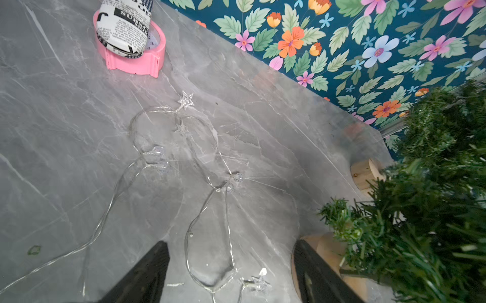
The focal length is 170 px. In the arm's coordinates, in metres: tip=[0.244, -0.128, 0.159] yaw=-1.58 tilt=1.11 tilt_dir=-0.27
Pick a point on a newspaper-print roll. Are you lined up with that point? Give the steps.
Newspaper-print roll: pixel (123, 16)
Going straight down, the gripper lands at: (177, 260)
Gap right in the image: about -0.138 m
Gap up in the image: about 0.270 m
Image right, in the arm's axes = (cos(yaw), sin(yaw)) = (cos(-1.58), sin(-1.58)) = (-0.009, -1.000)
Image up, in the arm's axes = (-sin(yaw), cos(yaw)) = (1.000, -0.009)
Move = gap right * image right + gap up * image up = -0.138 * (-0.009, -1.000) + 0.270 * (1.000, -0.009) = (0.271, 0.136) m
Target = tip + move = (0.244, -0.128) + (0.271, 0.136) = (0.515, 0.008) m
Length of the move = sqrt(0.271^2 + 0.136^2) = 0.303 m
Lined up (within 0.02 m)? 0.303 >= 0.02, so no
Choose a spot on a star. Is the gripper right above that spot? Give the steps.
Star: pixel (186, 100)
Going straight down, the gripper lands at: (177, 260)
Gap right in the image: about -0.029 m (as if seen from straight overhead; perspective puts the point's pixel right of the landing spot)
Gap up in the image: about 0.245 m
Image right, in the arm's axes = (cos(yaw), sin(yaw)) = (cos(-1.58), sin(-1.58)) = (-0.009, -1.000)
Image up, in the arm's axes = (-sin(yaw), cos(yaw)) = (1.000, -0.009)
Move = gap right * image right + gap up * image up = -0.029 * (-0.009, -1.000) + 0.245 * (1.000, -0.009) = (0.245, 0.027) m
Target = tip + move = (0.244, -0.128) + (0.245, 0.027) = (0.489, -0.101) m
Length of the move = sqrt(0.245^2 + 0.027^2) = 0.246 m
Lined up (within 0.02 m)? 0.246 >= 0.02, so no
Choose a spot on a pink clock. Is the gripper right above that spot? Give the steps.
Pink clock: pixel (147, 64)
Going straight down, the gripper lands at: (177, 260)
Gap right in the image: about -0.103 m
Gap up in the image: about 0.267 m
Image right, in the arm's axes = (cos(yaw), sin(yaw)) = (cos(-1.58), sin(-1.58)) = (-0.009, -1.000)
Image up, in the arm's axes = (-sin(yaw), cos(yaw)) = (1.000, -0.009)
Move = gap right * image right + gap up * image up = -0.103 * (-0.009, -1.000) + 0.267 * (1.000, -0.009) = (0.268, 0.101) m
Target = tip + move = (0.244, -0.128) + (0.268, 0.101) = (0.512, -0.027) m
Length of the move = sqrt(0.268^2 + 0.101^2) = 0.286 m
Lined up (within 0.02 m)? 0.286 >= 0.02, so no
